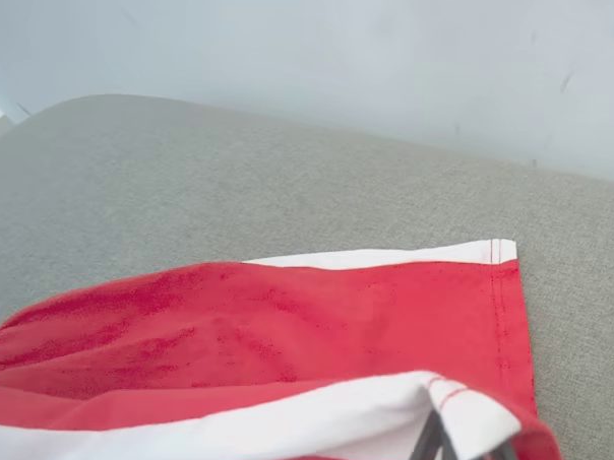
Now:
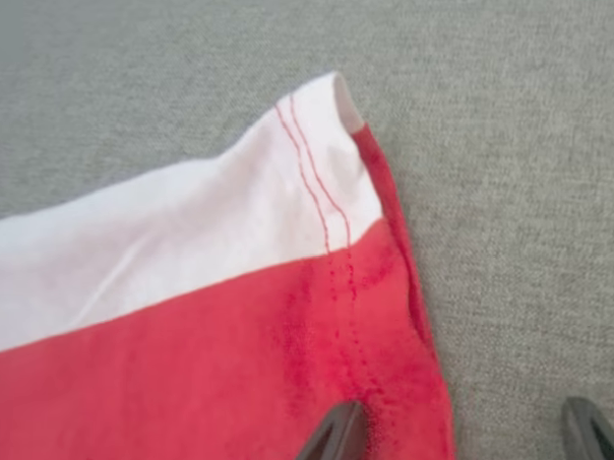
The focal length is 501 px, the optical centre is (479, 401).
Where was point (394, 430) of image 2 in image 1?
[507, 341]
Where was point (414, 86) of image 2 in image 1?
[531, 231]
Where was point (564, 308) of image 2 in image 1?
[578, 317]
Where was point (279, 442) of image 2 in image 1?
[462, 336]
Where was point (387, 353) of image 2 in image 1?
[508, 317]
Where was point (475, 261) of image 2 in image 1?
[546, 296]
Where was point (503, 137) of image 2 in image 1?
[565, 257]
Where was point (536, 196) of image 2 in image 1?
[574, 280]
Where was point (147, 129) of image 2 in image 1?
[407, 219]
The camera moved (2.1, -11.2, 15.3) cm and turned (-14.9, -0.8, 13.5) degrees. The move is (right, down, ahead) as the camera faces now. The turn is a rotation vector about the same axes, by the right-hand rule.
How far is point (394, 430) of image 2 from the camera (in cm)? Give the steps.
Match in image 1: (507, 341)
Lens distortion: small
Without the rotation = (507, 341) rotated by (14.9, 0.8, -13.5) degrees = (484, 196)
Shift in y = 196 − 430 = -234 px
Pixels from centre = 196 − 401 = -205 px
Depth = (focal length × move down − pixels from centre × move ahead) ÷ shift = (501 × (-11.2) − (-205) × 15.3) ÷ (-234) = (-5611.2 − (-3136.5)) ÷ (-234) = -2474.7 ÷ (-234) = 10.6 cm
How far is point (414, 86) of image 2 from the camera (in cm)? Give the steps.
Match in image 1: (531, 231)
Lens distortion: small
Without the rotation = (531, 231) rotated by (14.9, 0.8, -13.5) degrees = (482, 59)
Shift in x = 482 − 414 = 68 px
Pixels from centre = 482 − 479 = 3 px
Depth = (focal length × move right − pixels from centre × move ahead) ÷ shift = (501 × 2.1 − 3 × 15.3) ÷ 68 = (1052.1 − 45.9) ÷ 68 = 1006.2 ÷ 68 = 14.8 cm
